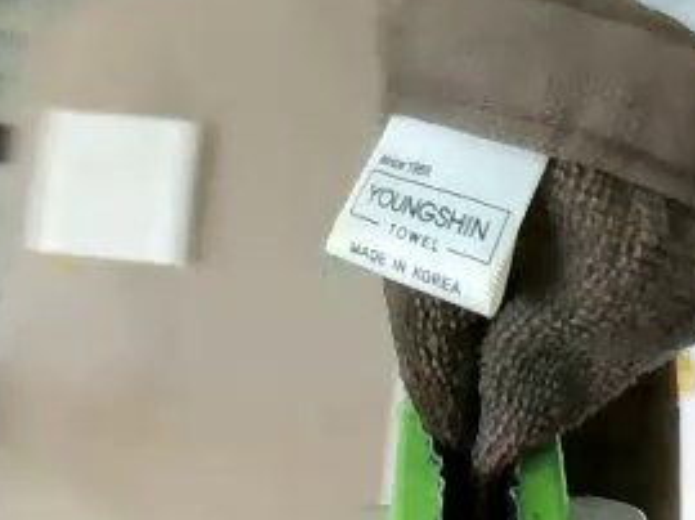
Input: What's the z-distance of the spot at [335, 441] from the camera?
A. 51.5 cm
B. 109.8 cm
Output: A
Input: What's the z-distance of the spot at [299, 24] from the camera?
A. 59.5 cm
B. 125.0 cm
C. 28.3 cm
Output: A
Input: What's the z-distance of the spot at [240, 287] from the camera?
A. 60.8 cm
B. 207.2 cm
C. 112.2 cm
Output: A
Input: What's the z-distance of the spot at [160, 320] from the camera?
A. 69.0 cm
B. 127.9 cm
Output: A
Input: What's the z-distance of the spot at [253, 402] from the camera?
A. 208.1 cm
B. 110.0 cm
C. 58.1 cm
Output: C
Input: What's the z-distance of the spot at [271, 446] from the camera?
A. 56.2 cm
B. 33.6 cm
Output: A
